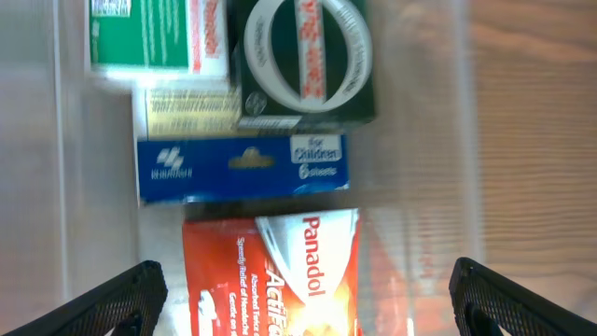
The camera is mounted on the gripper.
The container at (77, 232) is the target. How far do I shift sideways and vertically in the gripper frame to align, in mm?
left by 114 mm, down by 25 mm

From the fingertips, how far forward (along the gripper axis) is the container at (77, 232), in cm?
5.3 cm

